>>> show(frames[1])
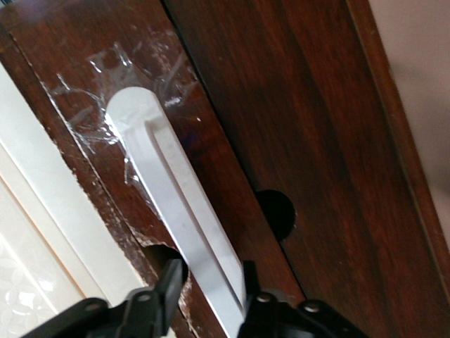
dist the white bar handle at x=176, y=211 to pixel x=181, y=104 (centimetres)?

6.6cm

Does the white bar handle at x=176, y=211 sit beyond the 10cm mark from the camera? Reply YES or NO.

YES

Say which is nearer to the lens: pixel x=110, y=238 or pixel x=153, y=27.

Pixel x=153, y=27

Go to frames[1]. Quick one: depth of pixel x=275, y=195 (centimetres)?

19.7cm

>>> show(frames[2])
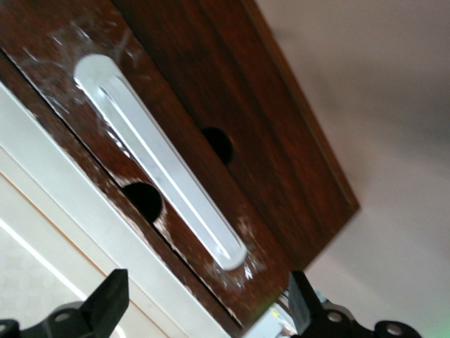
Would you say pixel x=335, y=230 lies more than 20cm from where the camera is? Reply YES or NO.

YES

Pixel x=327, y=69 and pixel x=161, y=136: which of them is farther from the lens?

Pixel x=327, y=69

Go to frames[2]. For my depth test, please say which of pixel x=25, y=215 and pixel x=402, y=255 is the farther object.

Pixel x=402, y=255

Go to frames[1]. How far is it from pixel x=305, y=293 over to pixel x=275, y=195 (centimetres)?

8.7cm

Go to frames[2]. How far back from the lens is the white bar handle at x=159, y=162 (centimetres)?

22.0cm

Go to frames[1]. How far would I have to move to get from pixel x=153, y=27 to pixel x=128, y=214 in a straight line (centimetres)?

11.4cm

